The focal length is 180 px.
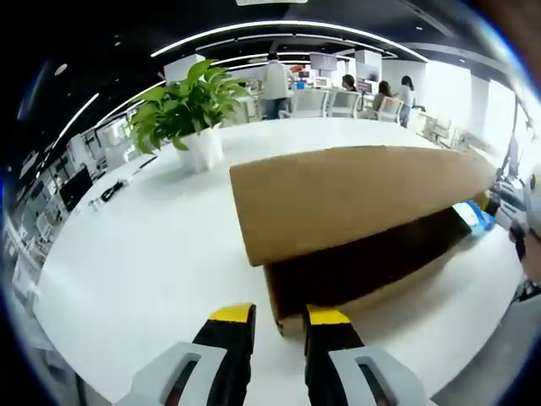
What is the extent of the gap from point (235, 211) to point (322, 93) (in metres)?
2.114

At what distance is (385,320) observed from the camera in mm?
174

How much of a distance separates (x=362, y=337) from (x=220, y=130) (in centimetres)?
105.0

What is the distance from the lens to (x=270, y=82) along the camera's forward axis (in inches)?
78.94

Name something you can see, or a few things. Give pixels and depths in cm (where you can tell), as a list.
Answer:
- raised lid [355, 203]
- white table [152, 254]: 28.0 cm
- shoe box [355, 262]
- potted plant [190, 110]: 35.2 cm

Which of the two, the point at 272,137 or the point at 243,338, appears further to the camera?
the point at 272,137

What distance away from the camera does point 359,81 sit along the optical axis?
7.772ft

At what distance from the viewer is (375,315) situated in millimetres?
181

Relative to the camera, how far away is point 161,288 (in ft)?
0.748

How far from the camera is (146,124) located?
12.63 inches

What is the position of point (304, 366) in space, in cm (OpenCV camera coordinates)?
(2.8, 16.0, 15.0)

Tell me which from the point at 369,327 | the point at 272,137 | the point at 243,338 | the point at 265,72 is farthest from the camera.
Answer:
the point at 265,72

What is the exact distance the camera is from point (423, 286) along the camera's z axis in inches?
7.60

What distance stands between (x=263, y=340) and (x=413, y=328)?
0.197 metres

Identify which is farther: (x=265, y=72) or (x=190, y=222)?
(x=265, y=72)

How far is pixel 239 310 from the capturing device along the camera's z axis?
94 mm

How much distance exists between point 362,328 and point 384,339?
0.035 meters

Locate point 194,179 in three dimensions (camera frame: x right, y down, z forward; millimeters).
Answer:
(-246, -124, 469)
